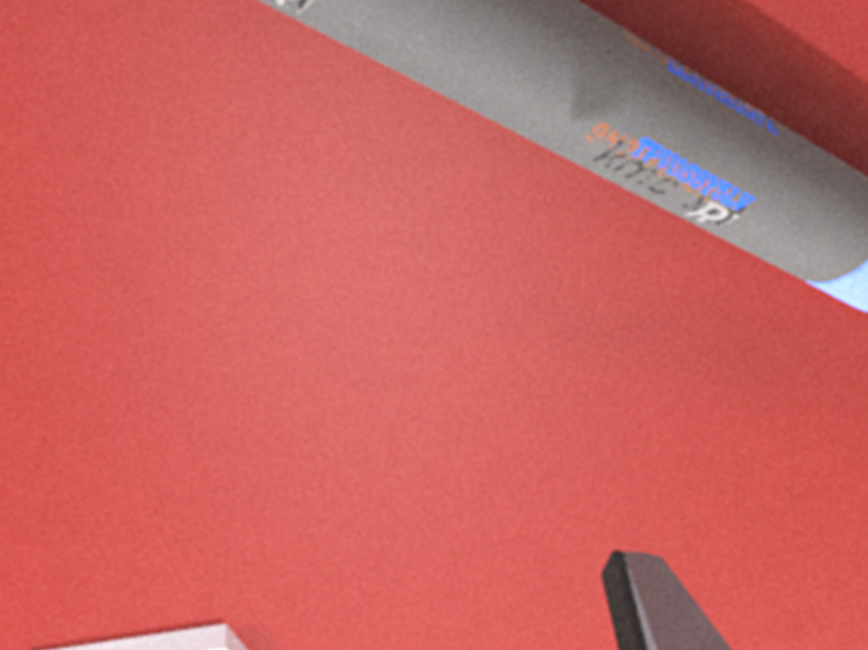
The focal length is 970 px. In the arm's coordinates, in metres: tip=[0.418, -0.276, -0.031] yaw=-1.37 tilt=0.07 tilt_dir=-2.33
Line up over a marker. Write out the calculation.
Marker: at (558, 76)
Going straight down, the gripper lands at: (272, 232)
Offset right in the picture ≈ 0.034 m
Offset up in the picture ≈ 0.041 m
Picture right, in the arm's axes = (cos(yaw), sin(yaw)) = (cos(-1.37), sin(-1.37)) = (0.199, -0.980)
Picture up, in the arm's axes = (-sin(yaw), cos(yaw)) = (0.980, 0.199)
Move = offset right * picture right + offset up * picture up = 0.034 * (0.199, -0.980) + 0.041 * (0.980, 0.199) = (0.047, -0.025) m
Target = tip + move = (0.418, -0.276) + (0.047, -0.025) = (0.465, -0.301) m
Length of the move = sqrt(0.047^2 + (-0.025)^2) = 0.053 m
Already lined up (within 0.02 m)? 0.053 >= 0.02, so no
